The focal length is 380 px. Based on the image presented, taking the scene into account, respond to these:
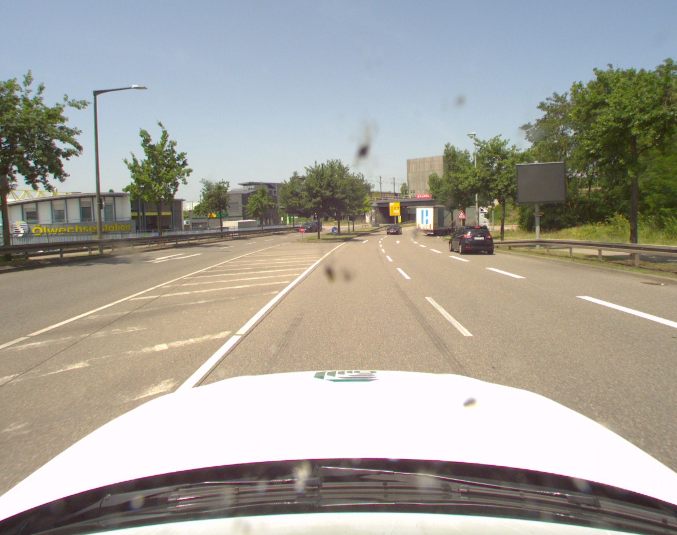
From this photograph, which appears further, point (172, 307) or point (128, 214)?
point (128, 214)

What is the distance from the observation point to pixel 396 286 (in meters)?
10.1

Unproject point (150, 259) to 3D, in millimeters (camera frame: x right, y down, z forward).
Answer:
(-8833, -395, 18165)

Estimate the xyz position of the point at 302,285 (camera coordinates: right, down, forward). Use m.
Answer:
(-0.95, 0.44, 10.23)

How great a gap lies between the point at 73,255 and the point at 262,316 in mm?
17804

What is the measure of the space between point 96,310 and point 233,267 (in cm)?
751

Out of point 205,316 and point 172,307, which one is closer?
point 205,316

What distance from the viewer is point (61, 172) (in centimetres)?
1608

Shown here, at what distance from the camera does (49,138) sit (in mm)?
14305

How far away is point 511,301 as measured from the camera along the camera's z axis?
788 cm

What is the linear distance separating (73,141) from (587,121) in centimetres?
1876

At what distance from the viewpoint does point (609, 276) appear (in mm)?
11382

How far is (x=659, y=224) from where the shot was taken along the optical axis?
22428 mm

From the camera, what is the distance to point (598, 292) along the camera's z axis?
8.71 meters

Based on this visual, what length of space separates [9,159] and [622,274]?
21.8 metres

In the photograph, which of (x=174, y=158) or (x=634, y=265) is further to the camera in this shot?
(x=174, y=158)

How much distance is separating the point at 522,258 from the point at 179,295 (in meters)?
15.5

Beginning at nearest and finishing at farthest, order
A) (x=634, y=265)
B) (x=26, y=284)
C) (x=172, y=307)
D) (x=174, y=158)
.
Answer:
(x=172, y=307) < (x=26, y=284) < (x=634, y=265) < (x=174, y=158)

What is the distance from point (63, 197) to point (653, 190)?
160 ft

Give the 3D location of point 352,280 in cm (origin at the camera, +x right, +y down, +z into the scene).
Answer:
(40, 34, 1106)

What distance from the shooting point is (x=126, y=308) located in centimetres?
751

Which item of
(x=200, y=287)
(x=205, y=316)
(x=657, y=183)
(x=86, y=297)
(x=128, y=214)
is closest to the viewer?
(x=205, y=316)

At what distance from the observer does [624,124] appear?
38.4 ft
